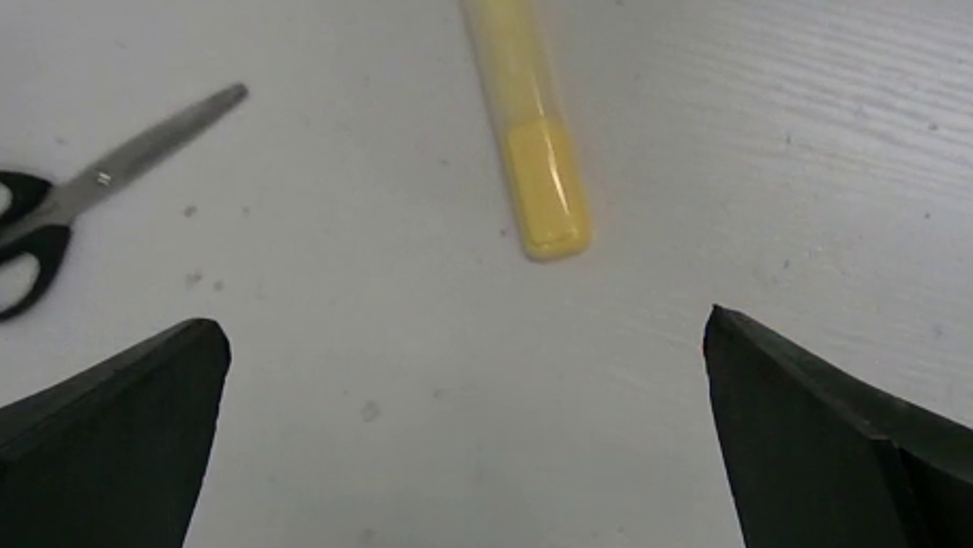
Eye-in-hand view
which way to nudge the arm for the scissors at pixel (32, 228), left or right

left

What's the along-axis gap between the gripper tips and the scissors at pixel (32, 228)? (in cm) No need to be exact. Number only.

14

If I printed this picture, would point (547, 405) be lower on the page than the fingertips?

yes

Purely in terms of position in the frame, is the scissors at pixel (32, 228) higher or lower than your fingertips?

higher

